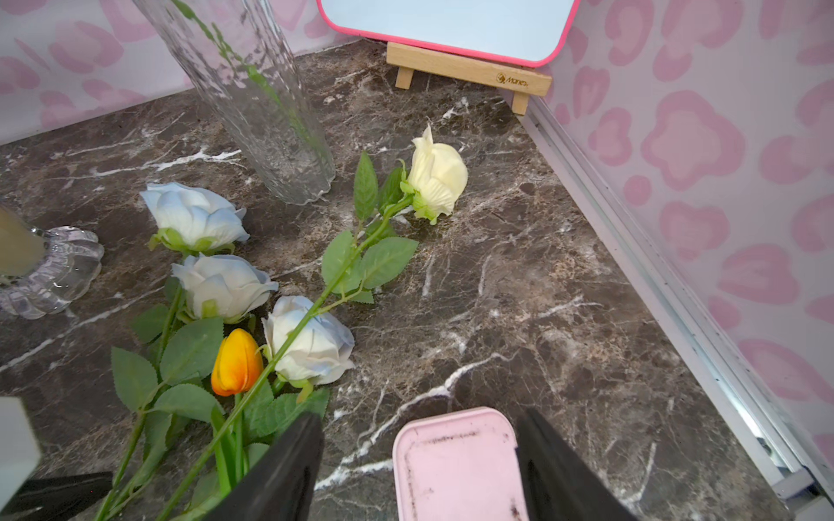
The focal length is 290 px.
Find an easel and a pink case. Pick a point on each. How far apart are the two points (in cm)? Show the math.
Easel: at (469, 67), depth ≈ 33.9 cm
Pink case: at (455, 465), depth ≈ 20.3 cm
Offset across the image ≈ 34.4 cm
Depth offset = 33.9 − 20.3 = 13.6 cm
Straight-line distance = √(offset across the image² + depth offset²) = √(34.4² + 13.6²) = 37.0 cm
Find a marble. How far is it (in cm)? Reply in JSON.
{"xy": [518, 314], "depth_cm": 27.3}
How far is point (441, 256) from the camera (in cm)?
29.9
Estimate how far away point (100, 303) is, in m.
0.29
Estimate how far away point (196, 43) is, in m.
0.18
